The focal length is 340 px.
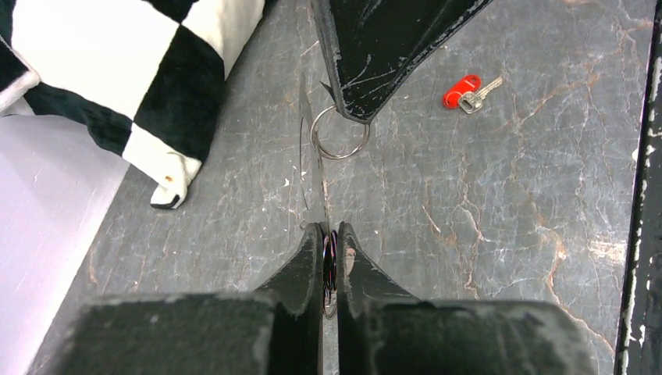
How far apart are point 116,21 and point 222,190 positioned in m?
0.242

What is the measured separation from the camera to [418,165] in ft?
1.221

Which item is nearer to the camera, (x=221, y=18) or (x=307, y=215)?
(x=307, y=215)

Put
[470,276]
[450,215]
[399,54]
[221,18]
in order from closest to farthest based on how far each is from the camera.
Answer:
[399,54] → [470,276] → [450,215] → [221,18]

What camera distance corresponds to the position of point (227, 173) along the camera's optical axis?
0.490 m

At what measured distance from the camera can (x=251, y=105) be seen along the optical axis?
0.520 meters

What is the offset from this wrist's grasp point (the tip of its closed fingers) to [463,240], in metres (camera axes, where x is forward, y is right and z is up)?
(0.176, 0.124, -0.031)

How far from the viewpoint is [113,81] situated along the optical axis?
0.422 m

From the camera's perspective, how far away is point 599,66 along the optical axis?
0.328 m

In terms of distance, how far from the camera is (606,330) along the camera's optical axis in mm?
258

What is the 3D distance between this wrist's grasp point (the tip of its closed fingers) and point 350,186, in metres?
0.250

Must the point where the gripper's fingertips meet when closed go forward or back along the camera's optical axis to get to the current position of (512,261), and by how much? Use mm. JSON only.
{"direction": "forward", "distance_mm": 152}

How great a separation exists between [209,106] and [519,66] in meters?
0.405

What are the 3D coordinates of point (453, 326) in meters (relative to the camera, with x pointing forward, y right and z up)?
(0.032, 0.011, -0.013)

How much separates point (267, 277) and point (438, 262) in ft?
0.653

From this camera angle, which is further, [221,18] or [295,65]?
[295,65]

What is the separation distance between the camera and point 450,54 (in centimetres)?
40.4

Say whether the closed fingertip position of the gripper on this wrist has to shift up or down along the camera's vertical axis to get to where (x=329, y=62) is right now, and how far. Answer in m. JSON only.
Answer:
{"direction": "up", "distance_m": 0.057}

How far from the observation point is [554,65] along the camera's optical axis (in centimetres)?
34.7

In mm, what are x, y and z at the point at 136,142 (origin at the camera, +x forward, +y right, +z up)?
(475, -283, 65)

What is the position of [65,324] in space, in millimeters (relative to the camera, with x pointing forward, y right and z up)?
(523, -425, -213)

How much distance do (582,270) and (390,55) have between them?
0.279 m

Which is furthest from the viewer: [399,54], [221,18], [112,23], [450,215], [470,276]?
[221,18]

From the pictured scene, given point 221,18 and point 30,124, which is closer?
point 221,18

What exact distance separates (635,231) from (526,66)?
0.632ft

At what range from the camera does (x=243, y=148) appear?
1.622 feet

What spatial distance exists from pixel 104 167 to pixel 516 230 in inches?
25.43
